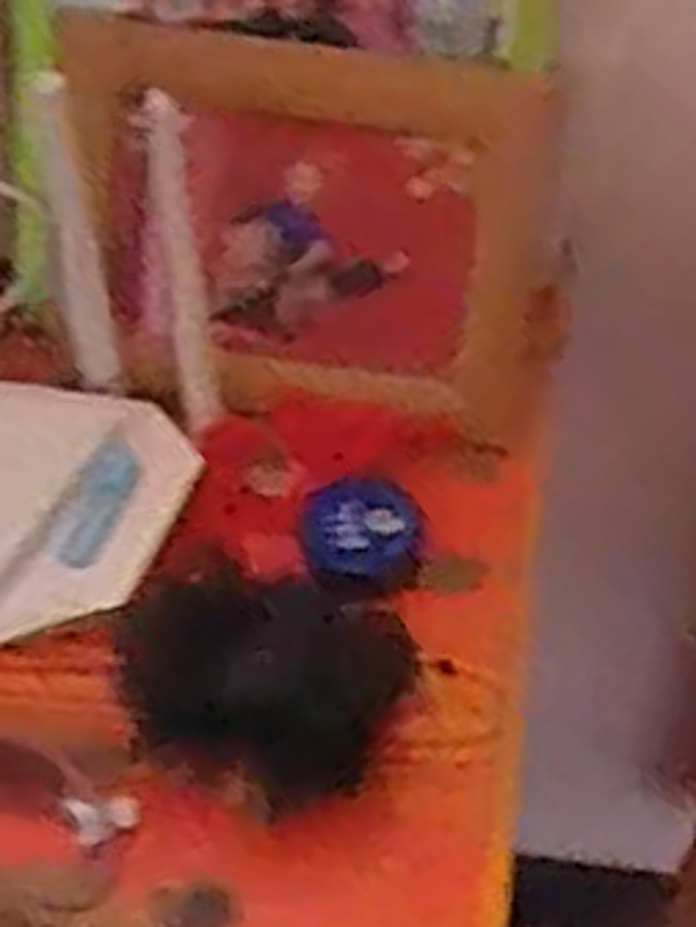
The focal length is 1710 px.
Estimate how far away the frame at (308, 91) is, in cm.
77.1
